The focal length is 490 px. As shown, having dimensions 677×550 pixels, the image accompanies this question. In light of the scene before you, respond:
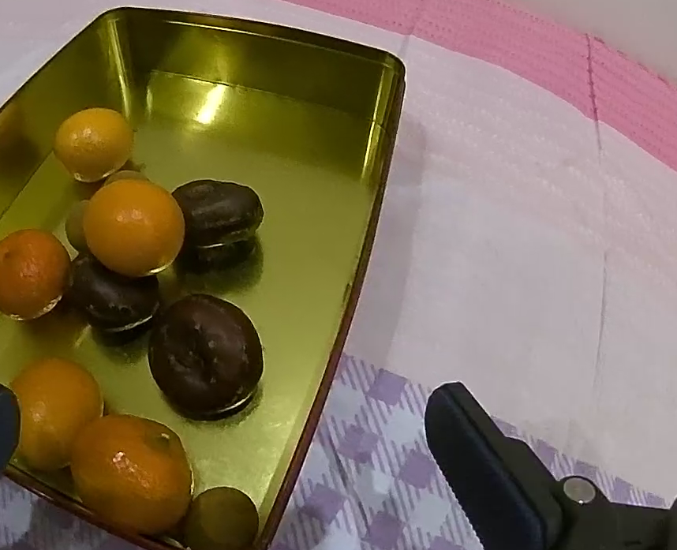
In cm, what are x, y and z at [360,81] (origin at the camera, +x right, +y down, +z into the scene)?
(1.5, -9.9, 23.9)

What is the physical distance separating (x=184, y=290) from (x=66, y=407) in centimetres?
7.3

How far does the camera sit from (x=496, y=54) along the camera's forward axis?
32.7 centimetres

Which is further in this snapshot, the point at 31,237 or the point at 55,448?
the point at 31,237

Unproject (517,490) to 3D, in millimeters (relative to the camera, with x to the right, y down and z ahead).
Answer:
(32, 36, 73)

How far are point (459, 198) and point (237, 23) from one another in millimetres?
147

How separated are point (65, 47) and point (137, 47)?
53 millimetres

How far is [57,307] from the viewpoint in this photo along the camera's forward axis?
0.586 ft

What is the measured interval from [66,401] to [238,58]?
197 millimetres

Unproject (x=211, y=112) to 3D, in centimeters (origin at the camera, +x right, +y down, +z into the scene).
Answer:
(-6.7, -8.9, 24.9)

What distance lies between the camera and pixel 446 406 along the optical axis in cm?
9.8

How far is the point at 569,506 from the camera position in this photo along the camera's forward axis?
6.8 centimetres

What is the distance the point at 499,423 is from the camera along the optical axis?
7.34 inches

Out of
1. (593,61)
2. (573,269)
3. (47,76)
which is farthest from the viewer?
(593,61)

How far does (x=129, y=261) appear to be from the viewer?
0.156 meters

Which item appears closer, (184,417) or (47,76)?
(184,417)

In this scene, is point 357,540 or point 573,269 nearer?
point 357,540

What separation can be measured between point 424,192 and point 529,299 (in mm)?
75

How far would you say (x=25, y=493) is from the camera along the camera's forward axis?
139 mm

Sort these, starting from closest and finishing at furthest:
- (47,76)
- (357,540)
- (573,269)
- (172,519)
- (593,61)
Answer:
(172,519)
(357,540)
(47,76)
(573,269)
(593,61)

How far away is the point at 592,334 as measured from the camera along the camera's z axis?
0.214 meters

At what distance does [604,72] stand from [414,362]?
0.319 metres

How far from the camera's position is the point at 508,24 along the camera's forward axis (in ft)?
1.174
